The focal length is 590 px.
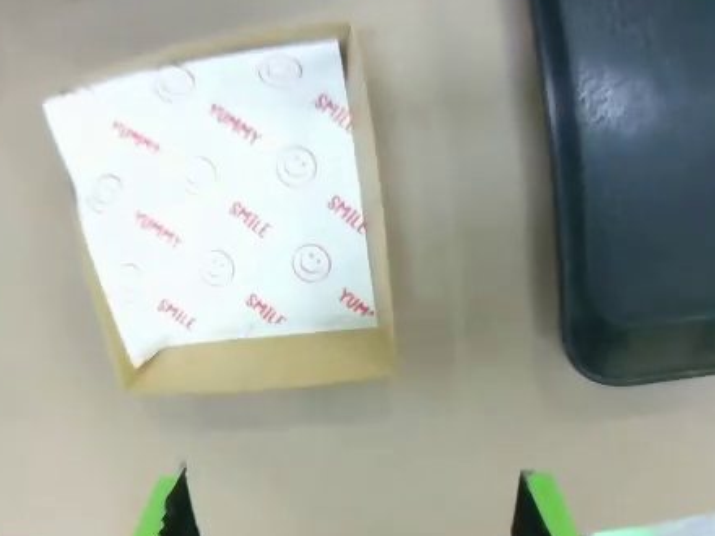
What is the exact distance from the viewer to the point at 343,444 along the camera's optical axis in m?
0.287

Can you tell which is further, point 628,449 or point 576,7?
point 628,449

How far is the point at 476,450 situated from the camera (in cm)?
28.2

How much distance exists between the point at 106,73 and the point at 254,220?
10.1cm

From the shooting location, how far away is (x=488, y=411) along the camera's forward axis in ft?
0.904

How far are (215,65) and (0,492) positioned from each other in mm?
308

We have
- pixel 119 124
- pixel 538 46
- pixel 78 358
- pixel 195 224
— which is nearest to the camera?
pixel 538 46

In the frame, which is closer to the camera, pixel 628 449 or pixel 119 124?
pixel 119 124

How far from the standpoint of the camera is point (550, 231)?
0.252m

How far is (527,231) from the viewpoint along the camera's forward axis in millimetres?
253

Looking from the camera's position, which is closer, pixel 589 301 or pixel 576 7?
pixel 576 7

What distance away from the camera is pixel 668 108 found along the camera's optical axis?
0.226 m

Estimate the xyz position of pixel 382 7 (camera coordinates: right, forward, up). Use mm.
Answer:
(11, 235, 111)

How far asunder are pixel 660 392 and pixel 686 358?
36mm

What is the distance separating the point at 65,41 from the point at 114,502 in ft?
0.853

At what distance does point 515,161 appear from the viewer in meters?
0.246

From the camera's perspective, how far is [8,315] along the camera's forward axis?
11.35 inches

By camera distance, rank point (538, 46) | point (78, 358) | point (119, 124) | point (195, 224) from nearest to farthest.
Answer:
point (538, 46) < point (119, 124) < point (195, 224) < point (78, 358)

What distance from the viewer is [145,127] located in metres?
0.244

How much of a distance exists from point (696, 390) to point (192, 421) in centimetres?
26.3

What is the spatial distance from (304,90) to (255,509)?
219mm

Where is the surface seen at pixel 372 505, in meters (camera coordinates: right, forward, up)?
(0.009, 0.295, -0.126)

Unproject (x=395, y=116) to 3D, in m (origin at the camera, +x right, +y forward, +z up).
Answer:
(0.016, 0.247, 0.065)
